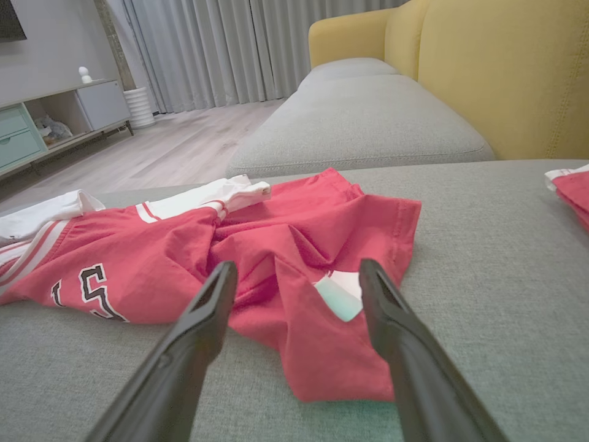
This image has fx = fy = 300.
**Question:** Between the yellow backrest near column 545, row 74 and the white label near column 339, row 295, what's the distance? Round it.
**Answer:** About 58 cm

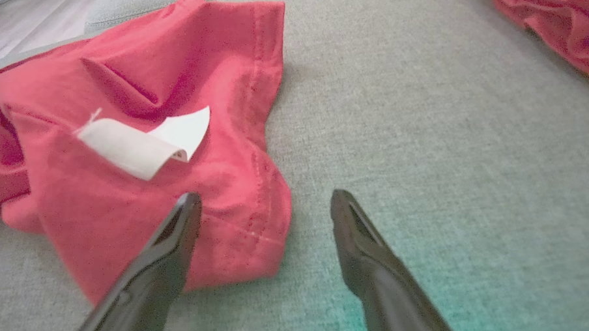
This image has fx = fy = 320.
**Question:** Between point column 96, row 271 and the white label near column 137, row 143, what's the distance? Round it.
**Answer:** About 4 cm

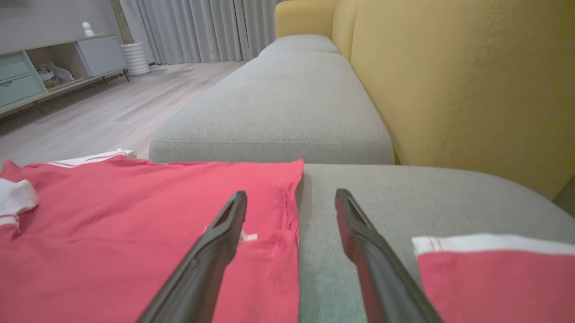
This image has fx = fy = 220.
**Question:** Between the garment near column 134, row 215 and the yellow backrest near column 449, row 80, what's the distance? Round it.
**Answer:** About 48 cm

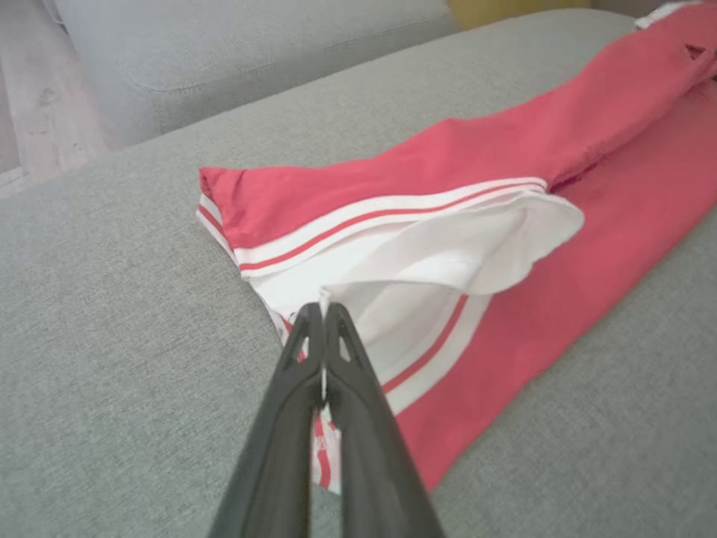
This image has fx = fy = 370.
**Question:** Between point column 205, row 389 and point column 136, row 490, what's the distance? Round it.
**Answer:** About 5 cm

